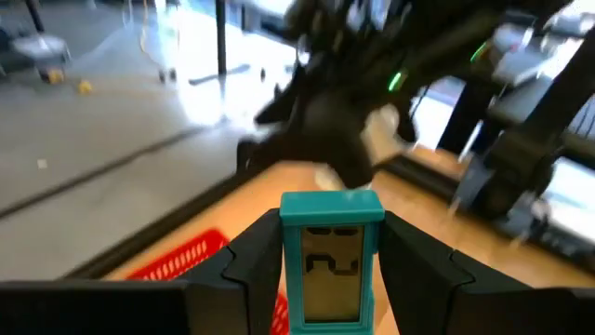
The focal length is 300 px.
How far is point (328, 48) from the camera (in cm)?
21.4
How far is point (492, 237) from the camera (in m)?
0.497
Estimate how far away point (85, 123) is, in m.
2.015
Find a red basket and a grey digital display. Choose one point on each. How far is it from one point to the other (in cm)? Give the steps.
Red basket: pixel (180, 260), depth ~ 34.1 cm
Grey digital display: pixel (331, 243), depth ~ 10.1 cm
Gap in the image plane ~ 16.6 cm
Depth gap = 34.1 - 10.1 = 24.0 cm
Distance = sqrt(gap in the image plane**2 + depth gap**2) = sqrt(16.6**2 + 24.0**2) = 29.2 cm
